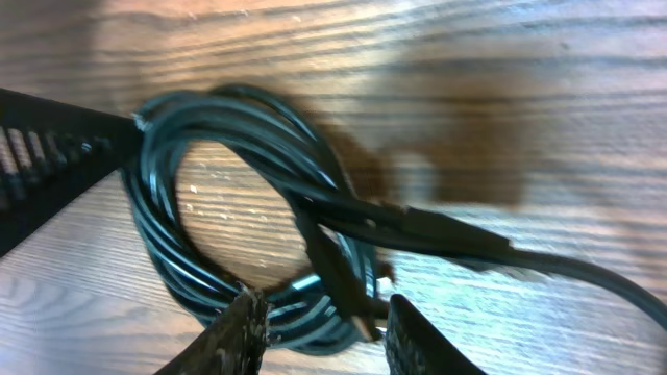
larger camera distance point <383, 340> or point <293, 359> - Point <293, 359>
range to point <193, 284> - 17.2 centimeters
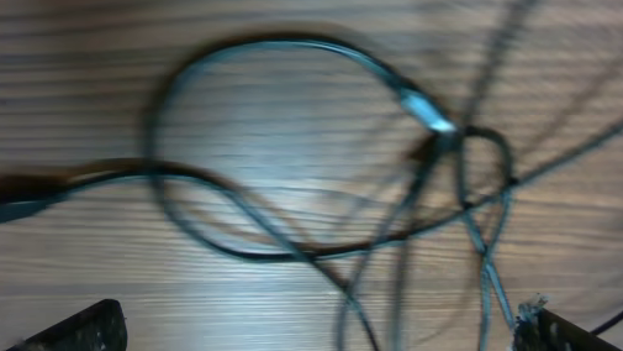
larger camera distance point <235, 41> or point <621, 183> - Point <621, 183>
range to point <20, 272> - 20.1 centimeters
